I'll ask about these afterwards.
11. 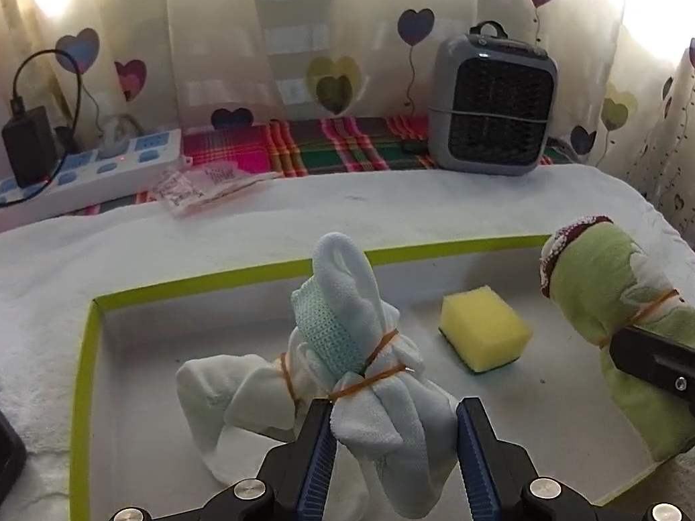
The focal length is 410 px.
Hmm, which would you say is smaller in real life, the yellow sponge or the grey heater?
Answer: The yellow sponge
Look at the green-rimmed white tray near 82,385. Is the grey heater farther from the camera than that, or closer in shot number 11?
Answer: Farther
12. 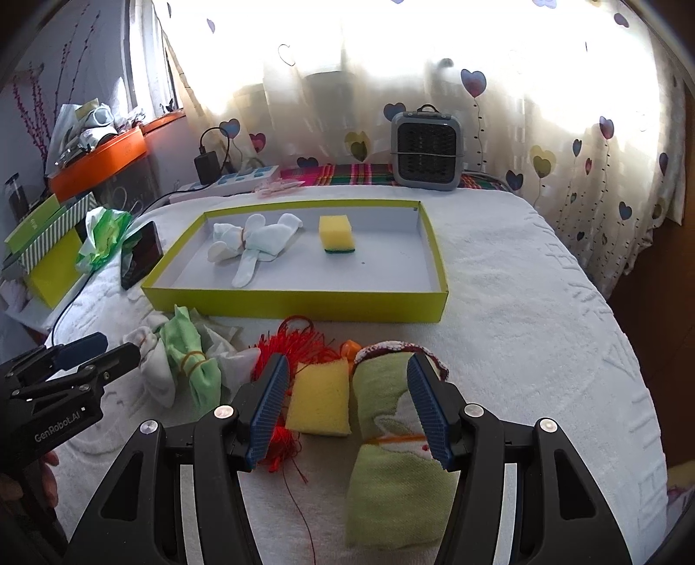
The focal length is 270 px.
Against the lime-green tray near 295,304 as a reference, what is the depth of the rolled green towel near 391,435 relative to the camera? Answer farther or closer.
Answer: Closer
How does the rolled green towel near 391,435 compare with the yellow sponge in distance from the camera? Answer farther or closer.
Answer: Closer
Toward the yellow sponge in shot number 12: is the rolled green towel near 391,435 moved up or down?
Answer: Up
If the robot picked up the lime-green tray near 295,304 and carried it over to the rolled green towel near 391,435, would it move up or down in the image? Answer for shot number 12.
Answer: Down
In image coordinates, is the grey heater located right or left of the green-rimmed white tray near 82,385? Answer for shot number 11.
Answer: Right
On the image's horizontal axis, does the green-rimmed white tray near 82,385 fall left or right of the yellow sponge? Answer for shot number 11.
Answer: Left
